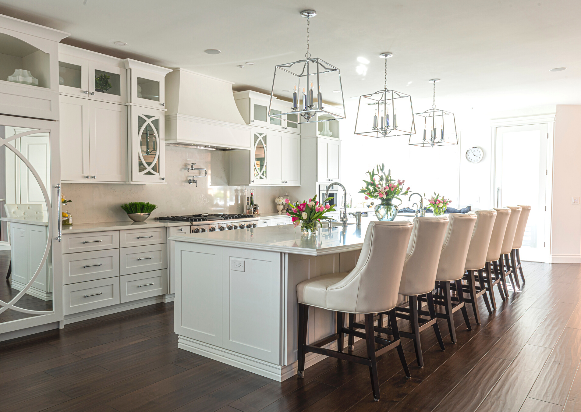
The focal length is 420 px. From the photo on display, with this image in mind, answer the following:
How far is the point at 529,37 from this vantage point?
393cm

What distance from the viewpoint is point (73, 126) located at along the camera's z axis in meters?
4.01

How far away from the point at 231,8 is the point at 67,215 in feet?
8.18

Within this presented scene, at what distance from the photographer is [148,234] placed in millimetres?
4391

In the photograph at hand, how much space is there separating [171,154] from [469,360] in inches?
158

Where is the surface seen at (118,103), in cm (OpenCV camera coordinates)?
(-181, -108, 439)

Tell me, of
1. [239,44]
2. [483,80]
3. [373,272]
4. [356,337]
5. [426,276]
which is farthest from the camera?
[483,80]

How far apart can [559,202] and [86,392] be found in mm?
7596

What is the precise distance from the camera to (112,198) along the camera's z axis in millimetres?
4730

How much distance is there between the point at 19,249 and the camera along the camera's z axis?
344cm

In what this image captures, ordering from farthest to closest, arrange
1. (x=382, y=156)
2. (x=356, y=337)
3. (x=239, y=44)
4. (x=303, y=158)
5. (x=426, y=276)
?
(x=382, y=156) > (x=303, y=158) > (x=239, y=44) > (x=356, y=337) > (x=426, y=276)

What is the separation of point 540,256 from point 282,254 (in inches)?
254

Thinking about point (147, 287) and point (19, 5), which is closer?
point (19, 5)

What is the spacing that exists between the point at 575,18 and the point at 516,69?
155 centimetres

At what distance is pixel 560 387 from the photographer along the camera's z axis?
2.59 m

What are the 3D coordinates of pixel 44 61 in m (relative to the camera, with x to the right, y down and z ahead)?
(-2.08, -1.22, 3.53)

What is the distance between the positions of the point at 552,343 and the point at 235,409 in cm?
260

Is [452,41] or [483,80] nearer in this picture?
[452,41]

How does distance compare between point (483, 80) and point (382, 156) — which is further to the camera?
point (382, 156)

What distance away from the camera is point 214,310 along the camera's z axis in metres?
3.01

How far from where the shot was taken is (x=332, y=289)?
2510 millimetres

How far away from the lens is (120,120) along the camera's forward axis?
174 inches

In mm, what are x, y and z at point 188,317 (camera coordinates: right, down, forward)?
(-780, 849, 3182)
